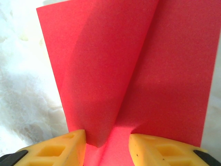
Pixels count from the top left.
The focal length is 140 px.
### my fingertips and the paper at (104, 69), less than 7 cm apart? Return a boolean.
True

